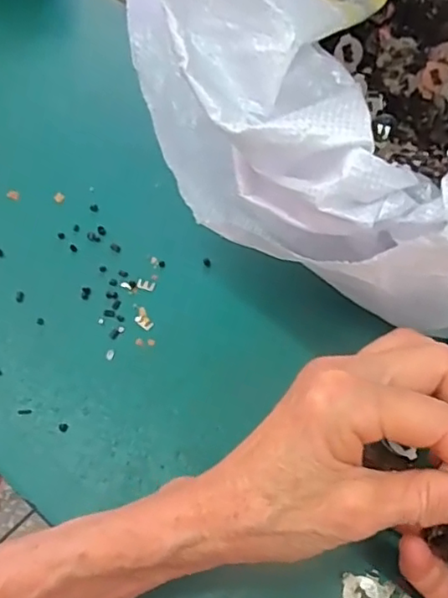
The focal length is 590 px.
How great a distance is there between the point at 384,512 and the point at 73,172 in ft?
1.008

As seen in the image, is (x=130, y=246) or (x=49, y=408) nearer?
(x=49, y=408)

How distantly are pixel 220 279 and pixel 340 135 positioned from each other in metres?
0.135

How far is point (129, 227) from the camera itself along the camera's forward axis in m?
0.387

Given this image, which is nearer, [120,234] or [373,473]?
[373,473]

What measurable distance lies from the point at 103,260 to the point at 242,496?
20.2cm

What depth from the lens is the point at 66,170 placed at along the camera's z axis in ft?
1.370

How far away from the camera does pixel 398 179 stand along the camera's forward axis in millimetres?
256

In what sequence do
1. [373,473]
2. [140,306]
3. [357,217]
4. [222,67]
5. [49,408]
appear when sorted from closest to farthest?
1. [373,473]
2. [357,217]
3. [222,67]
4. [49,408]
5. [140,306]

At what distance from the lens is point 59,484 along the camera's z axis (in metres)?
0.297

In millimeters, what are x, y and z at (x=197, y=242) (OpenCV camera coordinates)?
(-16, -32, 376)

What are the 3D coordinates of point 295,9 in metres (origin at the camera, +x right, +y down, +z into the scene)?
(0.031, -0.119, 0.274)

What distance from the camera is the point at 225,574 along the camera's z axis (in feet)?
0.875

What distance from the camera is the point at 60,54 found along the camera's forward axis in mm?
494

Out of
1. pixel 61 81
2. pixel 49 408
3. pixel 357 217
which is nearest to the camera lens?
pixel 357 217

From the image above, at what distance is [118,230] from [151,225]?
2.1 cm

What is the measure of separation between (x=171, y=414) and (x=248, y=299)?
0.276 ft

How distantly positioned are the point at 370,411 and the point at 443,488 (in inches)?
1.78

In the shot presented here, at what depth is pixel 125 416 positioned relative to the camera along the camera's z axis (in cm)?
31.8

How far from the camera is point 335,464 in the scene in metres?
0.207

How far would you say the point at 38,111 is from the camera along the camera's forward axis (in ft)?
1.497

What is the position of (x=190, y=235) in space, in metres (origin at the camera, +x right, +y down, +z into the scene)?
(-0.020, -0.036, 0.378)
